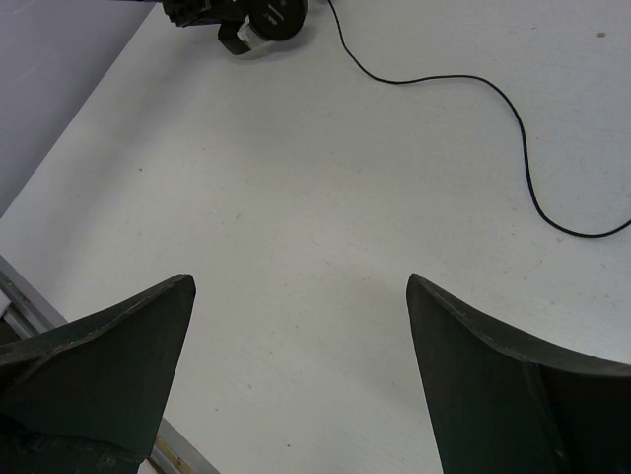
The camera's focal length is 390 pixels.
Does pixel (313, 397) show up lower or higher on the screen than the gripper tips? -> lower
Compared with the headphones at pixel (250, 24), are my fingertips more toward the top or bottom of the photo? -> bottom
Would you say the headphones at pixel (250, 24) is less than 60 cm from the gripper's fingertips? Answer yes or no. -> yes
